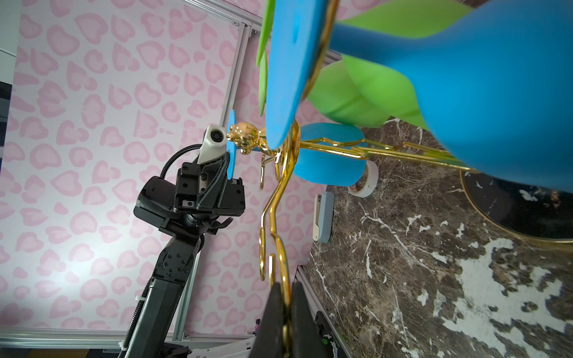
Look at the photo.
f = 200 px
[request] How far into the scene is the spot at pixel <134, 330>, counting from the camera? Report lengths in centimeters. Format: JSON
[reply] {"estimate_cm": 34.5}
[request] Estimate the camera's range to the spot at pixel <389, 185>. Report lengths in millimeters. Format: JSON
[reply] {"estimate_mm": 441}
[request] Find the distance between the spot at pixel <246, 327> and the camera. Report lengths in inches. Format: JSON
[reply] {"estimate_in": 30.7}
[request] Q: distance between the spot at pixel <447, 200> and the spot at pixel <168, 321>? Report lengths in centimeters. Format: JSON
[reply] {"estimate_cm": 51.0}
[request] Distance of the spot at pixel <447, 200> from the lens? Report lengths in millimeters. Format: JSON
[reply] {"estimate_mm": 322}
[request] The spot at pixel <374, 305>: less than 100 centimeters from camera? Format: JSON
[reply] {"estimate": true}
